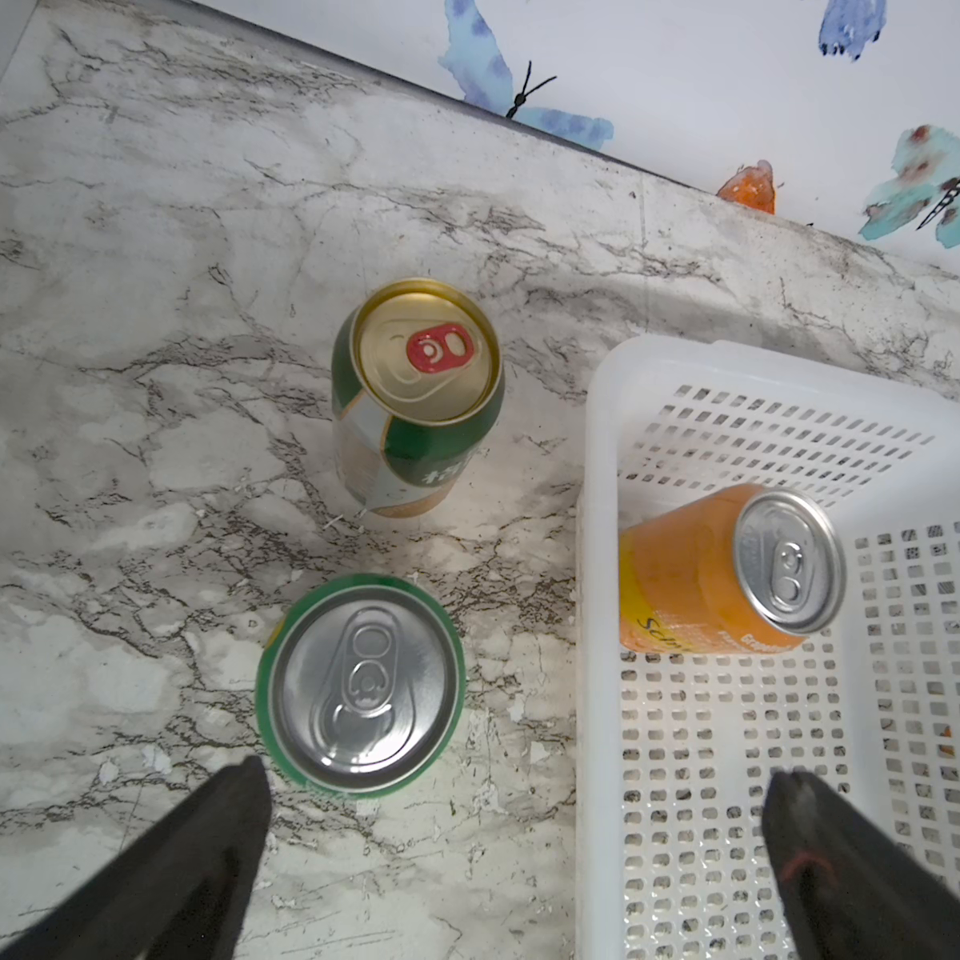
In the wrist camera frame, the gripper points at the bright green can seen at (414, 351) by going up.
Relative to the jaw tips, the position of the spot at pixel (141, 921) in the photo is lower.
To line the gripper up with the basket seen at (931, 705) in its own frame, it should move 23.2 cm to the right and 14.7 cm down.
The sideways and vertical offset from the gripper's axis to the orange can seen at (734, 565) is 8.0 cm to the right and 2.4 cm down.
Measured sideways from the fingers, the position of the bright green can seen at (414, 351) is 3.5 cm to the left.
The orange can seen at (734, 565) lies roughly 13.1 cm from the fingertips.
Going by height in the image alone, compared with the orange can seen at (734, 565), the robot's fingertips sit lower.
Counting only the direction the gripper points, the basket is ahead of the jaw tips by 15.4 cm.
